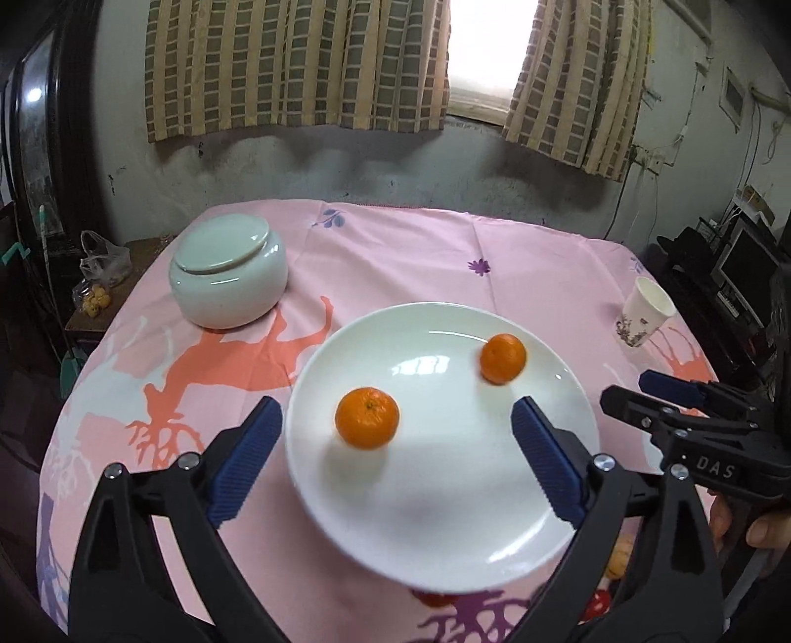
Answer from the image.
From the camera's viewpoint, the farther of the white plate at column 446, row 510 and the white jar at column 229, row 271 is the white jar.
A straight line from the paper cup at column 649, row 306 to the white jar at column 229, row 271 would be 18 inches long.
The orange at column 366, row 414 is at a depth of 8 inches.
